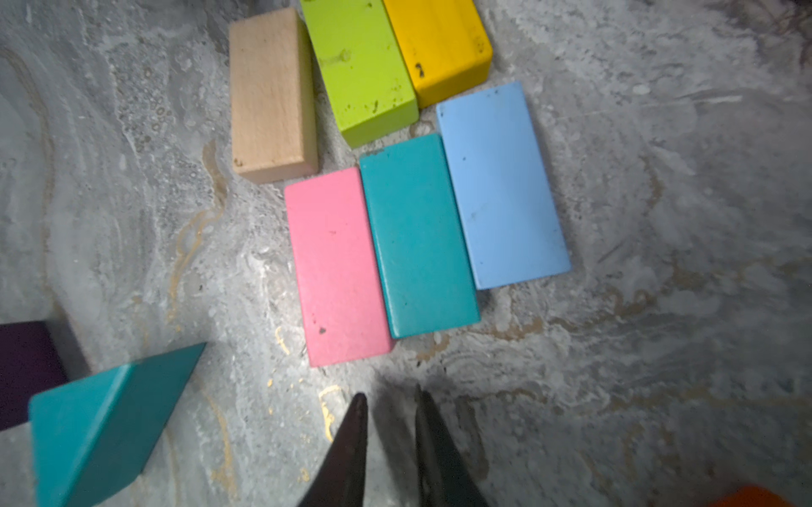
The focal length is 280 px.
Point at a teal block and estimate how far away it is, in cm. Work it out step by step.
Location: (426, 280)
Edge pixels: (400, 143), (436, 330)
Span in pixels = sqrt((436 - 400)**2 + (330 - 143)**2) = 190 px
True span ~ 6.0 cm
Depth = focal length * true span / span in pixels = 280 * 6.0 / 190 = 8.8 cm
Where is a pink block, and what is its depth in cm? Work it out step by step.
Location: (331, 236)
Edge pixels: (317, 177), (352, 359)
Span in pixels = sqrt((352 - 317)**2 + (359 - 177)**2) = 185 px
True span ~ 5.9 cm
Depth = focal length * true span / span in pixels = 280 * 5.9 / 185 = 8.9 cm
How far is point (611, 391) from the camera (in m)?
0.093
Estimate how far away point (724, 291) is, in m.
0.092
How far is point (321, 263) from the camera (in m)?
0.097
